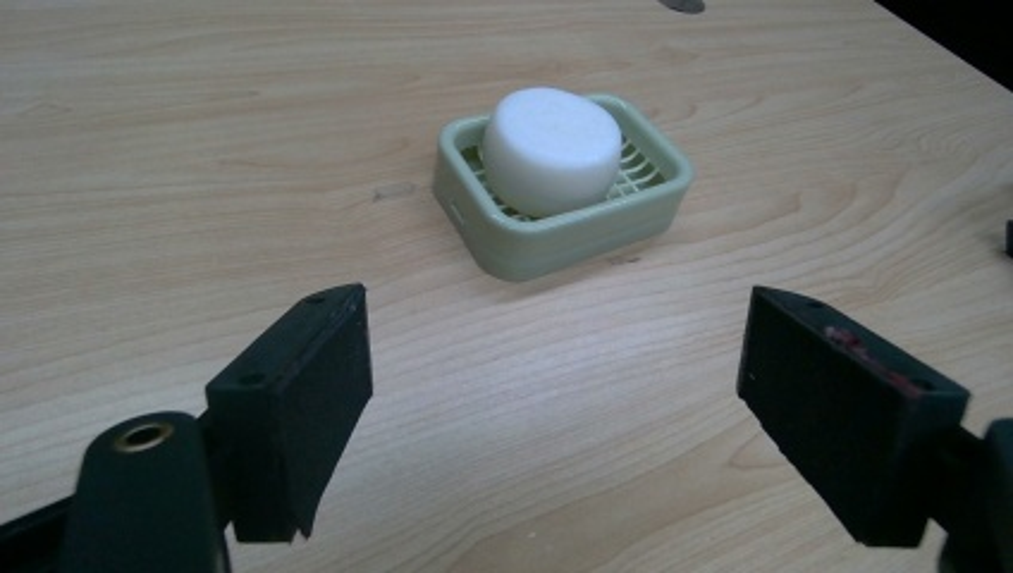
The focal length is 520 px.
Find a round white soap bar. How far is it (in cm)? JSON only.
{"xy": [553, 137], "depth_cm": 23.5}
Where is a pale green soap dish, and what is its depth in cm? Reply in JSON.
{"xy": [522, 247], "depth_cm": 23.1}
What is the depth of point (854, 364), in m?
0.07
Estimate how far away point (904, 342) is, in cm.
26.5
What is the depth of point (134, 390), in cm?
19.1
